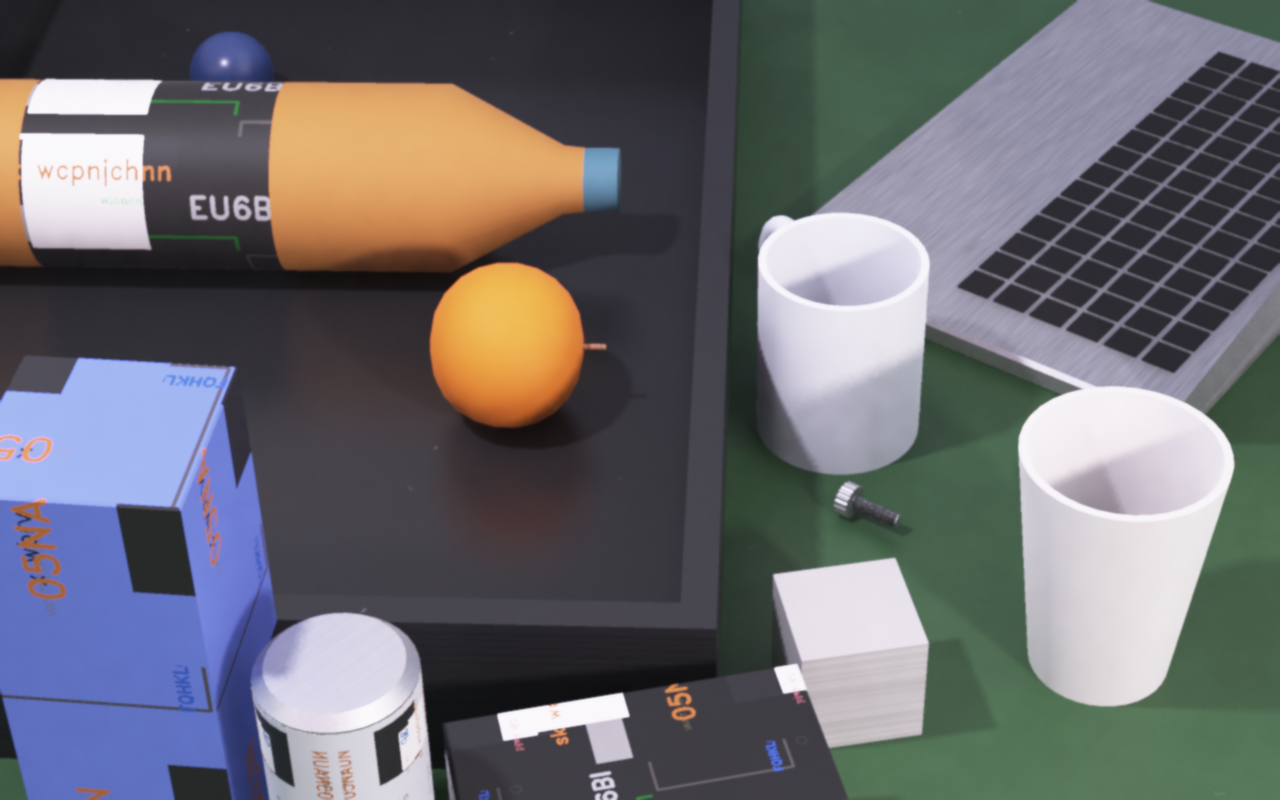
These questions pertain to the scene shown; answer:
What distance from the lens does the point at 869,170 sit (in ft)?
3.95

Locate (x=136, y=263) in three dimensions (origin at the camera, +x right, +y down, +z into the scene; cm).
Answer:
(-23.5, -6.4, 113.6)

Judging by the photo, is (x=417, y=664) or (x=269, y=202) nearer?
(x=417, y=664)

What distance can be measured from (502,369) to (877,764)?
0.24 metres

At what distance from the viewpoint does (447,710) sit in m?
0.89

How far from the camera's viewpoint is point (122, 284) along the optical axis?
1153 millimetres

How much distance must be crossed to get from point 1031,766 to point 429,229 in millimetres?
380

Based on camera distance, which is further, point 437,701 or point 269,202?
point 269,202

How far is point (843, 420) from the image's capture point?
3.346 feet

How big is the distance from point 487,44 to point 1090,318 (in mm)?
396

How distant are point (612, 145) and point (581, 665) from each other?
1.424ft

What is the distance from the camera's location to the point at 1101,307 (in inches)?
43.60

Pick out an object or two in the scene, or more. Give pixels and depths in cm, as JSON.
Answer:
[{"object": "cup", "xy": [1110, 563], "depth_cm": 87.2}, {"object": "bottle", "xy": [277, 176], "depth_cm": 110.0}]

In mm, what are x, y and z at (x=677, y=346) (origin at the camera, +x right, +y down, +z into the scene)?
(17, -24, 1107)

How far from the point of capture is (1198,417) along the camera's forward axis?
900 millimetres

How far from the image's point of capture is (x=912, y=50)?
1.32 meters

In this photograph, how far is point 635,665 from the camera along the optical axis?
870 mm
